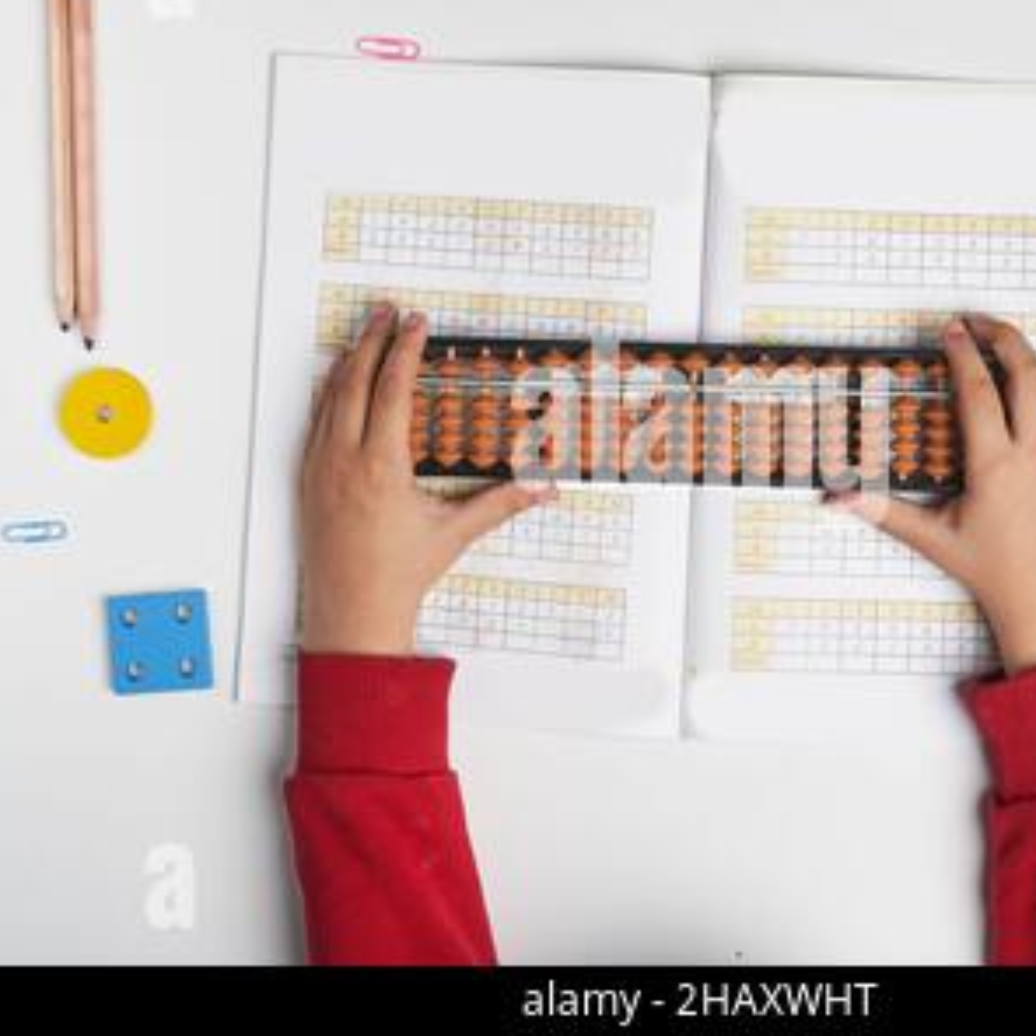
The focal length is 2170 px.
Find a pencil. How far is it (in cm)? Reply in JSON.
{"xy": [85, 148], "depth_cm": 100.2}
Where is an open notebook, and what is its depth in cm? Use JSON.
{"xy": [687, 267], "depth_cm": 100.0}
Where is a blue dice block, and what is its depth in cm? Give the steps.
Pixel: (159, 642)
Endpoints: (106, 621), (211, 663)
Size in the image = √((211 - 106)² + (663 - 621)²) = 113 px
Actual size ≈ 5.3 cm
Depth = focal length × actual size / size in the image = 2170 × 5.3 / 113 = 101.8 cm
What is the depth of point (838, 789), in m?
1.002
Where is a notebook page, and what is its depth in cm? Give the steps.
Pixel: (484, 267)
Endpoints: (456, 64), (533, 722)
Size in the image = √((533 - 456)² + (722 - 64)²) = 662 px
Actual size ≈ 30.7 cm
Depth = focal length × actual size / size in the image = 2170 × 30.7 / 662 = 100.6 cm
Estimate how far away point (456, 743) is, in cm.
100.5
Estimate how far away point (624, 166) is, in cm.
99.8
